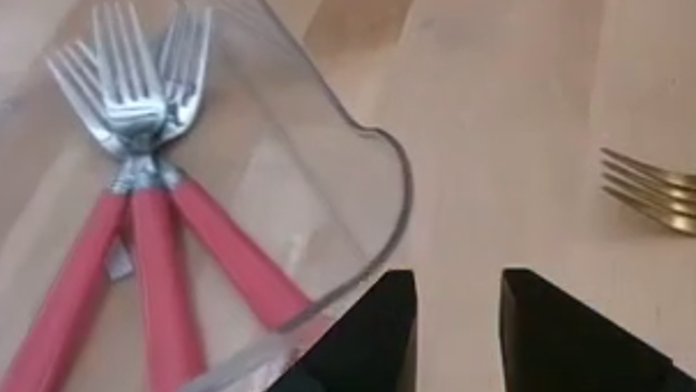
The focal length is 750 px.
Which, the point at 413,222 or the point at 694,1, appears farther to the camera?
the point at 694,1

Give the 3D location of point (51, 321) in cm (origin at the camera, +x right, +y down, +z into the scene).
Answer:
(-11.3, 4.8, 29.4)

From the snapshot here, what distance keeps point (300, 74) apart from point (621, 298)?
0.583 feet

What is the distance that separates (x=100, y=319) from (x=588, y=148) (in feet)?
0.688

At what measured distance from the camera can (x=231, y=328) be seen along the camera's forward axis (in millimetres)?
288

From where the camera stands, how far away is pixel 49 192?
0.343m

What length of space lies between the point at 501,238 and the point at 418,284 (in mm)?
37

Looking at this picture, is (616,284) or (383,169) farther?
(383,169)

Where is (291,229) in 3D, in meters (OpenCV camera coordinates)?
(-0.023, 0.014, 0.310)

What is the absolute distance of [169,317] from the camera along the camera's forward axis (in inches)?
11.23

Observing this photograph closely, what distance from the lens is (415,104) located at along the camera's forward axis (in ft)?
1.098

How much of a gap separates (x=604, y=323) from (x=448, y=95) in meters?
0.258

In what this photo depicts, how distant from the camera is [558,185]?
0.299 metres

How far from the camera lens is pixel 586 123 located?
1.028 feet

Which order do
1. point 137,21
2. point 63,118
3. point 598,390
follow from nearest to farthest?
point 598,390
point 63,118
point 137,21

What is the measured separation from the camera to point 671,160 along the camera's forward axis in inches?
11.68

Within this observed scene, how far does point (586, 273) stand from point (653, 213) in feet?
0.116

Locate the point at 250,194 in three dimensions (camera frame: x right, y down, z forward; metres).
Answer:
(-0.042, -0.001, 0.323)

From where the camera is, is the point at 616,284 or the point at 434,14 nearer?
the point at 616,284

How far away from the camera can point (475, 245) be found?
292 mm

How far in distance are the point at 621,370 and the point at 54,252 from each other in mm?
294

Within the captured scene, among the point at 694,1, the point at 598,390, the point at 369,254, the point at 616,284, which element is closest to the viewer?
the point at 598,390

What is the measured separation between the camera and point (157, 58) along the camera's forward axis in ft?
1.235
